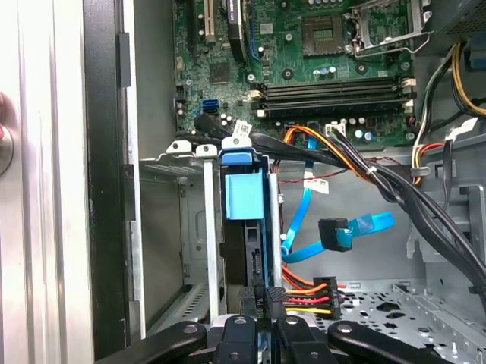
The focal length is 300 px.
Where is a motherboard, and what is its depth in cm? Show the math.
Position in the image: (276, 64)
Edge pixels: (176, 73), (412, 73)
Size in the image = 412 - 176 = 236 px
Physical size ~ 24.4 cm
Distance = focal length * physical size / size in the image = 300 * 24.4 / 236 = 31.0 cm
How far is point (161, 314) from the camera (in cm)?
23.8
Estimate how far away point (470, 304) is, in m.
0.238
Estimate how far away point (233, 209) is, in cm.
17.3
